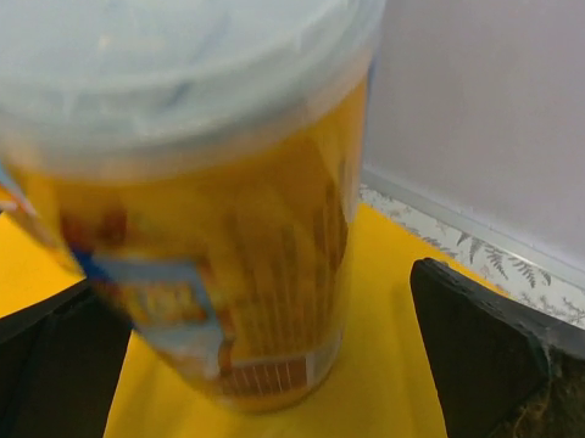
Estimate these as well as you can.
How far back from the lens is the surface at (127,275)?
(A) 8.1 centimeters (B) 3.8 centimeters
A
How far back from the lens is the surface at (575,270)?
(A) 31.5 centimeters (B) 57.3 centimeters (C) 104.2 centimeters (D) 17.3 centimeters
B
How far back from the lens is the surface at (122,381)?
(A) 34.9 centimeters (B) 17.3 centimeters
B
